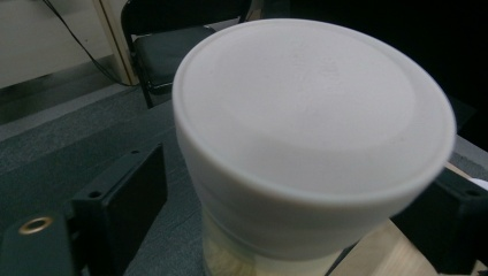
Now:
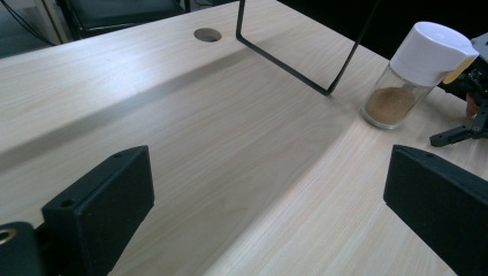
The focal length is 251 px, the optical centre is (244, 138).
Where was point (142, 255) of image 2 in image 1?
out of view
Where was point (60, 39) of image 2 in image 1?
[130, 80]
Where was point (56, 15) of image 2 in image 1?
[128, 59]
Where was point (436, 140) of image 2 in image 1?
out of view
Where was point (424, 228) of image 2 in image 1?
on the gripper
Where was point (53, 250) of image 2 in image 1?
on the gripper
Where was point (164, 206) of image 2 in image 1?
out of view
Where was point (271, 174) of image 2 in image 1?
out of view
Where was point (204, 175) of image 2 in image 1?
out of view
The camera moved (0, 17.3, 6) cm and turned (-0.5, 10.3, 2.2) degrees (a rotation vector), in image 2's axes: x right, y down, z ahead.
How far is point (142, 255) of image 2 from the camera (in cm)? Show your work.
Match in image 1: out of view, so can't triangulate
Estimated depth: about 19.6 cm
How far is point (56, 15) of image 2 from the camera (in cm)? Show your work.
Match in image 1: (128, 59)
Lens distortion: small
With the camera's turn undone = (128, 59) rotated by (0.5, -10.3, -2.2) degrees = (64, 54)
Shift in y = 54 - 15 = 39 px
Pixels from centre = 54 - 138 = -84 px
Depth = (focal length * move down - pixels from centre * move ahead) / shift = (251 * 17.3 - (-84) * 6) / 39 = (4342.3 - (-504)) / 39 = 4846.3 / 39 = 124.3 cm
